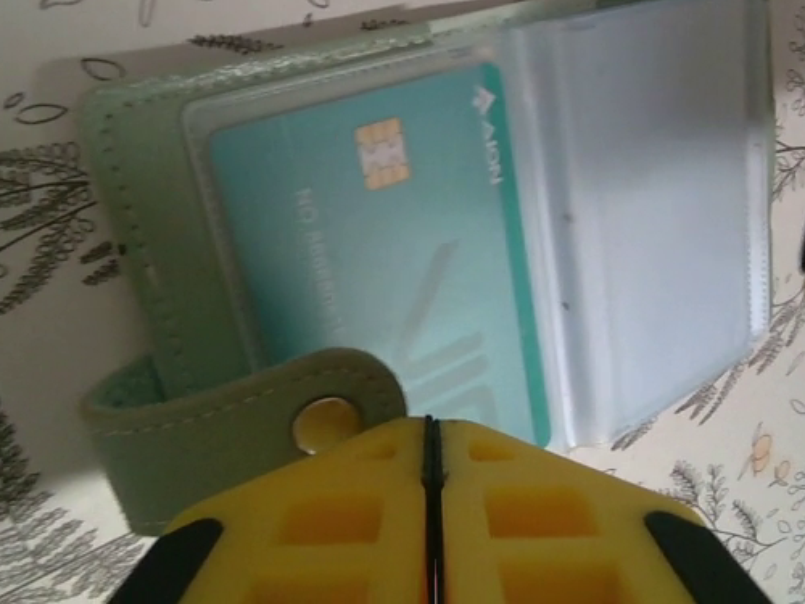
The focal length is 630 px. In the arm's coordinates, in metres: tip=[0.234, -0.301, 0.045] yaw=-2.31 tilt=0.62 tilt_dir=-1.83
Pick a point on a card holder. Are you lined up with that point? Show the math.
Card holder: pixel (142, 218)
Spot straight below the gripper: (347, 377)
Gap right in the image ≈ -0.033 m
Gap up in the image ≈ 0.035 m
Image right, in the arm's axes = (cos(yaw), sin(yaw)) = (cos(-2.31), sin(-2.31)) = (-0.674, -0.739)
Image up, in the arm's axes = (-sin(yaw), cos(yaw)) = (0.739, -0.674)
Move = gap right × image right + gap up × image up = -0.033 × (-0.674, -0.739) + 0.035 × (0.739, -0.674) = (0.048, 0.001) m
New position = tip + move = (0.234, -0.301) + (0.048, 0.001) = (0.282, -0.300) m
Length of the move = √(0.048² + 0.001²) = 0.048 m
Lined up (within 0.02 m)? 0.048 ≥ 0.02, so no
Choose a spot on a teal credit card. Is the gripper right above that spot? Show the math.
Teal credit card: pixel (385, 264)
Spot straight below the gripper: (347, 377)
Gap right in the image ≈ 0.005 m
Gap up in the image ≈ 0.022 m
Image right, in the arm's axes = (cos(yaw), sin(yaw)) = (cos(-2.31), sin(-2.31)) = (-0.674, -0.739)
Image up, in the arm's axes = (-sin(yaw), cos(yaw)) = (0.739, -0.674)
Move = gap right × image right + gap up × image up = 0.005 × (-0.674, -0.739) + 0.022 × (0.739, -0.674) = (0.013, -0.019) m
New position = tip + move = (0.234, -0.301) + (0.013, -0.019) = (0.247, -0.320) m
Length of the move = √(0.013² + (-0.019)²) = 0.023 m
Lined up (within 0.02 m)? 0.023 ≥ 0.02, so no
